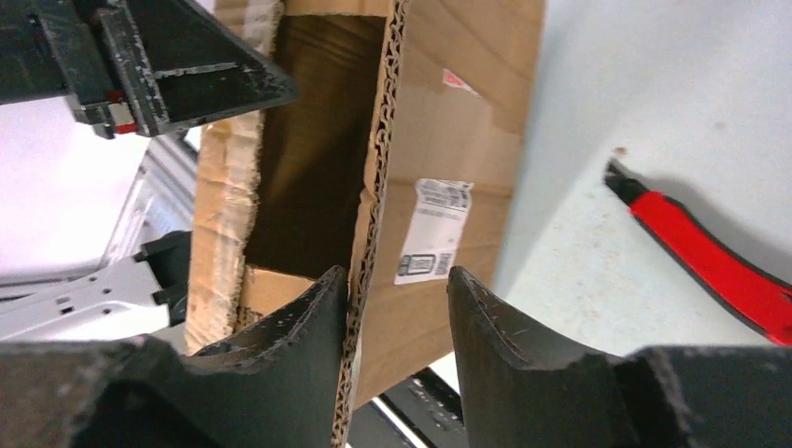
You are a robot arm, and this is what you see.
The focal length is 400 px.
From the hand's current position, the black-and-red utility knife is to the right.
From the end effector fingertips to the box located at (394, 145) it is 5.7 centimeters.
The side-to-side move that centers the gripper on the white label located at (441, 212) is 2.4 centimeters to the right.
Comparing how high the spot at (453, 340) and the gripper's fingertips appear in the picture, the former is lower.
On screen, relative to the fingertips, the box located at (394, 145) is higher.
